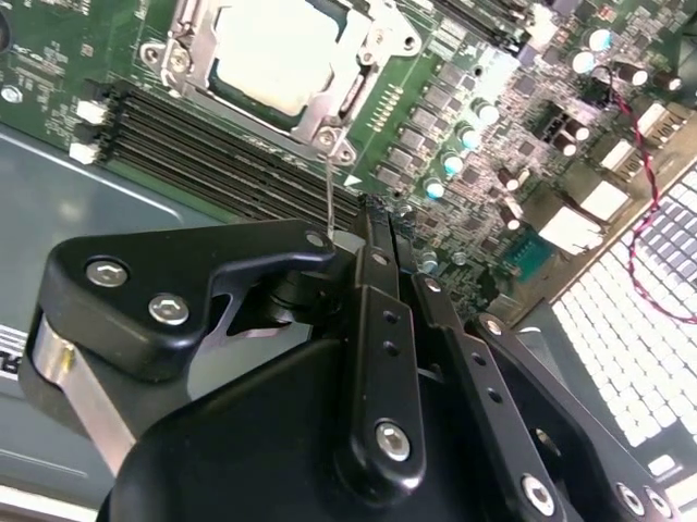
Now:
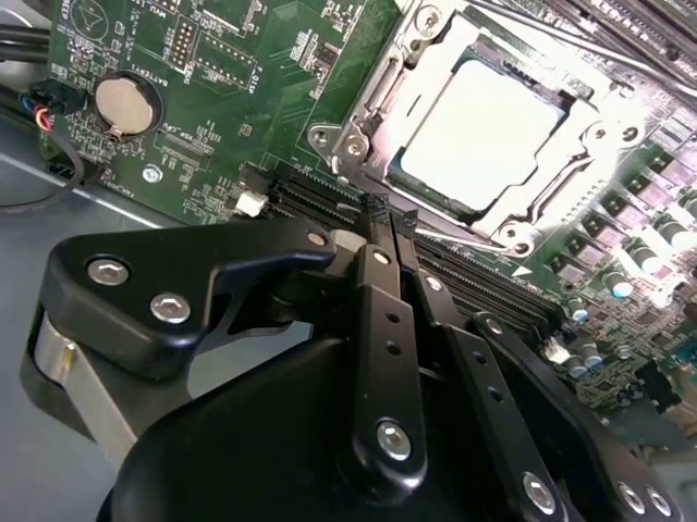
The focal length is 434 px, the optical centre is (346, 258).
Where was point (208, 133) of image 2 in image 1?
[55, 54]
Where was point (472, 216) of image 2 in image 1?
[288, 123]
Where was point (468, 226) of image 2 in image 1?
[290, 134]
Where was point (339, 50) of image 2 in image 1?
out of view
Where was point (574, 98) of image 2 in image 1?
[348, 8]
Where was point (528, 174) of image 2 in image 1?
[327, 80]
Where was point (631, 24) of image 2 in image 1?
out of view
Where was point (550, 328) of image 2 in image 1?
hidden
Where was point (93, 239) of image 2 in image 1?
on the gripper
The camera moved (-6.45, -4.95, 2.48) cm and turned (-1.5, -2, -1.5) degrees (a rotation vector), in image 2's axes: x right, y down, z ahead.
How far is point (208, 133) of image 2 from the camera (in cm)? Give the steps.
In image 1: (55, 54)
Lens distortion: small
With the camera's turn undone = (55, 54) rotated by (1.5, 2, 1.5) degrees = (78, 37)
Disparity in x = 78 - 208 = -130 px
Pixels from centre = 78 - 346 = -268 px
Depth = (focal length * move right - pixels from centre * move ahead) / disparity = (434 * (-6.45) - (-268) * 2.48) / (-130) = (-2799.3 - (-664.64)) / (-130) = -2134.66 / (-130) = 16.4 cm
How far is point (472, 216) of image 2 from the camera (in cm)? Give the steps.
In image 1: (288, 123)
Lens distortion: small
With the camera's turn undone = (288, 123) rotated by (1.5, 2, 1.5) degrees = (307, 110)
Disparity in x = 307 - 472 = -165 px
Pixels from centre = 307 - 346 = -39 px
Depth = (focal length * move right - pixels from centre * move ahead) / disparity = (434 * (-6.45) - (-39) * 2.48) / (-165) = (-2799.3 - (-96.72)) / (-165) = -2702.58 / (-165) = 16.4 cm
